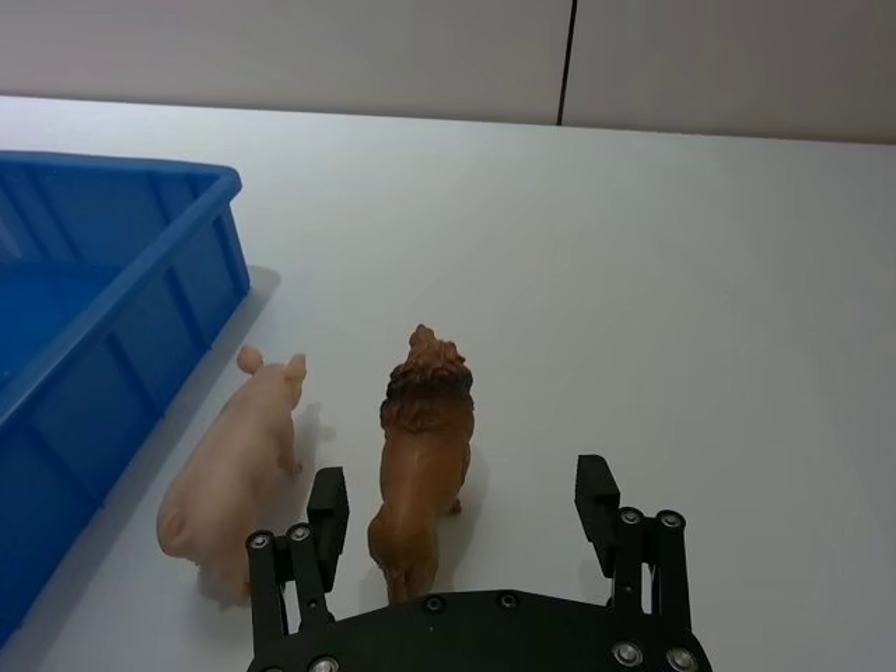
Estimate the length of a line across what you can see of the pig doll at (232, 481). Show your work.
Physical span ≈ 8.2 cm
Edges: (196, 565), (284, 363)
Span in pixels = √((284 - 196)² + (565 - 363)²) = 220 px
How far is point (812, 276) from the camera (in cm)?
34.6
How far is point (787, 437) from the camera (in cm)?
25.6
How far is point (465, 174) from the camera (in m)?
0.447
